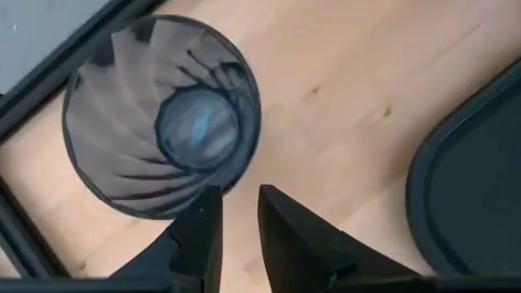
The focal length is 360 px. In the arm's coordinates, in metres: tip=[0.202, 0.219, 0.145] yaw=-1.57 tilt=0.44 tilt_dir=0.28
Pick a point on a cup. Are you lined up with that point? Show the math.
Cup: at (161, 117)
Spot straight below the gripper: (253, 179)
Offset right in the picture ≈ -0.069 m
Offset up in the picture ≈ 0.046 m
Picture right, in the arm's axes = (cos(yaw), sin(yaw)) = (cos(-1.57), sin(-1.57)) = (0.001, -1.000)
Picture up, in the arm's axes = (-sin(yaw), cos(yaw)) = (1.000, 0.001)
Move = offset right × picture right + offset up × picture up = -0.069 × (0.001, -1.000) + 0.046 × (1.000, 0.001) = (0.046, 0.069) m
Target = tip + move = (0.202, 0.219) + (0.046, 0.069) = (0.248, 0.288) m
Length of the move = √(0.046² + 0.069²) = 0.083 m
Lined up (within 0.02 m)? 0.083 ≥ 0.02, so no
